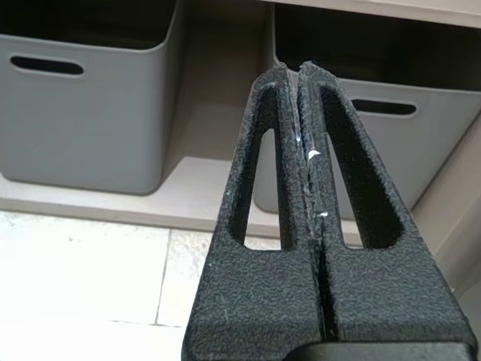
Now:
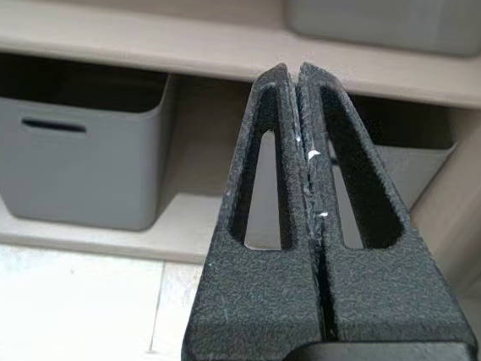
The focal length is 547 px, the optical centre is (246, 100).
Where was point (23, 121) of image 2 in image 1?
[12, 60]
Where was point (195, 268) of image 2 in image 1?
[204, 236]
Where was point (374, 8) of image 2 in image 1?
out of view
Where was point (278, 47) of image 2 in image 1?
out of view
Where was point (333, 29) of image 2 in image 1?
out of view
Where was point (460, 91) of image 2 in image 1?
out of view
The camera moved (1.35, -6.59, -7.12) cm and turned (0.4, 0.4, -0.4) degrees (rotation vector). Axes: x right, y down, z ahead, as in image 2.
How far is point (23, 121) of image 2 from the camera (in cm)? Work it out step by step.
Match in image 1: (12, 60)
Lens distortion: small
With the camera's turn undone = (12, 60) rotated by (-0.4, -0.4, 0.4) degrees = (8, 62)
Parallax in y = 62 - 121 = -59 px
Pixels from centre = 62 - 100 = -38 px
Depth = (focal length · move down - pixels from centre · move ahead) / parallax = (547 · (-6.59) - (-38) · (-7.12)) / (-59) = (-3604.73 - 270.56) / (-59) = -3875.29 / (-59) = 65.7 cm
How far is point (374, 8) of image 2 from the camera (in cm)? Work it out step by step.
Match in image 1: out of view, so can't triangulate
Depth by eye ≈ 57.0 cm
